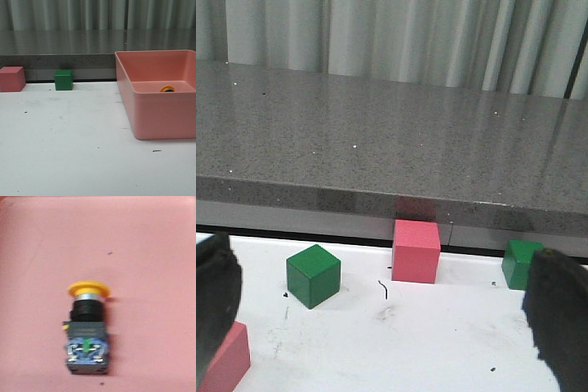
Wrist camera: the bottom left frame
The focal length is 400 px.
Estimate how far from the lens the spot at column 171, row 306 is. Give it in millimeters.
about 372 mm

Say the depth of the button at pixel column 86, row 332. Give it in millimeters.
about 331 mm

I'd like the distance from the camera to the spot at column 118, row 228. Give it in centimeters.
about 42.2 cm

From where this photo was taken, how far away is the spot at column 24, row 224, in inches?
about 17.1 in

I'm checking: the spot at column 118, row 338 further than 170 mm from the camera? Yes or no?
yes

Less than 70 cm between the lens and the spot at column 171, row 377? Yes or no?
yes

